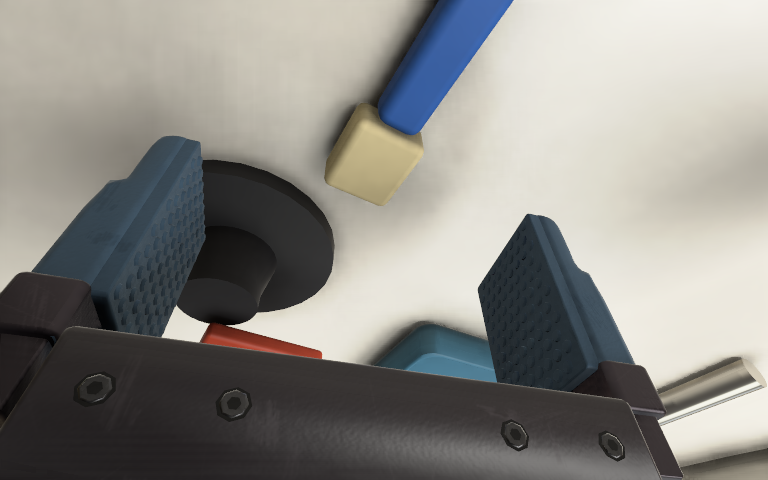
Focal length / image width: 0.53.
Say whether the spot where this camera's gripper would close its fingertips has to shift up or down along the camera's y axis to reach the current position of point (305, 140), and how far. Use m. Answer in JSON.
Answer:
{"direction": "up", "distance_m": 0.032}

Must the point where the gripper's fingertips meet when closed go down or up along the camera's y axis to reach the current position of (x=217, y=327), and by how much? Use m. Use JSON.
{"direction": "down", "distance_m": 0.039}

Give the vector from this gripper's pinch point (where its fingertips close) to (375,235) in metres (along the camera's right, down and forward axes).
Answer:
(0.003, 0.002, 0.058)

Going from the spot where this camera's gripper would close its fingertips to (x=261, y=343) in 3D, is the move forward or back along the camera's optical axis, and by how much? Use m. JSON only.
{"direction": "forward", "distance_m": 0.041}

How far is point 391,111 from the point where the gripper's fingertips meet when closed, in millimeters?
37

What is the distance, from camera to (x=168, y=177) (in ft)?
0.317

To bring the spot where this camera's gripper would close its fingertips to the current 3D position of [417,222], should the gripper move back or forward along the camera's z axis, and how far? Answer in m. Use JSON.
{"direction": "forward", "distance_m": 0.052}

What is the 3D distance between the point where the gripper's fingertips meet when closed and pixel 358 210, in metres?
0.047

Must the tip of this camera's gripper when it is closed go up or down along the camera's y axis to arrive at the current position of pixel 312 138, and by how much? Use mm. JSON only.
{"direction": "up", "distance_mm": 33}

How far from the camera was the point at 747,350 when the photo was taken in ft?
0.906

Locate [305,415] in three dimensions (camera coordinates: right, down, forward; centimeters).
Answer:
(-1.1, 2.5, 6.0)

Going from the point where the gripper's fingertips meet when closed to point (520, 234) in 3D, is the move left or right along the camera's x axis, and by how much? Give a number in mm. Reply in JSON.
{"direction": "right", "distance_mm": 49}

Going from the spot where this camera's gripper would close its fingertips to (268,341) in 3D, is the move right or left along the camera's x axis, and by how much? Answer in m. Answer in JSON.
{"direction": "left", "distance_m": 0.041}

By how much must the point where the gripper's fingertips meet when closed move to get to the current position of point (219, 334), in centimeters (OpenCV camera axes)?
(-5.8, 4.2, 3.4)

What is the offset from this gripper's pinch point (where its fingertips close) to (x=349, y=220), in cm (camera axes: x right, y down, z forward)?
(-0.8, -0.4, 5.0)

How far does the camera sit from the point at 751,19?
126 mm

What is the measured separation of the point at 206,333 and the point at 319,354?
1.88 inches

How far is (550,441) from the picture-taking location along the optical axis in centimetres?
6.7
